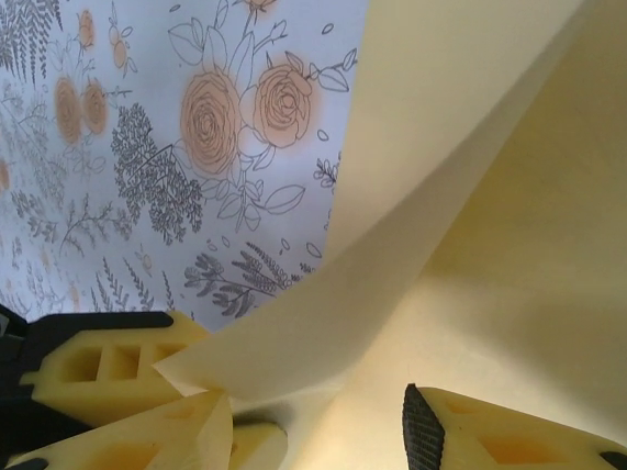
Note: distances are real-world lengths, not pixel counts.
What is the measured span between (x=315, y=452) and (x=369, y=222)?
0.092 m

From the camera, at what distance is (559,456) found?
0.062 metres

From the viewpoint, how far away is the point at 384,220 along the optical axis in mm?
119

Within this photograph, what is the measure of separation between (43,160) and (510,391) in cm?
33.0

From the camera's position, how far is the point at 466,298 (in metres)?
0.109

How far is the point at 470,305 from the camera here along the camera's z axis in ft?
0.356

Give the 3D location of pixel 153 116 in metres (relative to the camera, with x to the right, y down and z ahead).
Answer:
(-0.073, -0.054, 0.197)

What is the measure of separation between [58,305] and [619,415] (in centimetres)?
37.2

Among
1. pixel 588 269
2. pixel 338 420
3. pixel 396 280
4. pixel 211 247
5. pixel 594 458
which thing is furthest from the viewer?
pixel 211 247

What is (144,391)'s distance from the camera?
0.356 feet

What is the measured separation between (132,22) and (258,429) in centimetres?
18.3

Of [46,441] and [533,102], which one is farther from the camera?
[46,441]

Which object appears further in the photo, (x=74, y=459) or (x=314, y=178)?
(x=314, y=178)

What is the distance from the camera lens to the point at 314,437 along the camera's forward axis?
0.515 ft

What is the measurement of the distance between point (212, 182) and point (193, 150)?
1.7 cm

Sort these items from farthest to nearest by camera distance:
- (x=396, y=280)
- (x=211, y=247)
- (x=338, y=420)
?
(x=211, y=247)
(x=338, y=420)
(x=396, y=280)

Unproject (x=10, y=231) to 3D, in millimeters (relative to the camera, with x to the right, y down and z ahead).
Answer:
(-288, -4, 403)

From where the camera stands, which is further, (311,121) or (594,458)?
(311,121)

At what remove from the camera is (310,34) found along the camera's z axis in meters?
0.129

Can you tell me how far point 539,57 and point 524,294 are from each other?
0.052 metres

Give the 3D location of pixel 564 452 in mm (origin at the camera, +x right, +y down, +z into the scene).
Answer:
(37, 32, 62)

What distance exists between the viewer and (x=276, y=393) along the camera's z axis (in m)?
0.112

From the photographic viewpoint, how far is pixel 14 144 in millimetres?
348
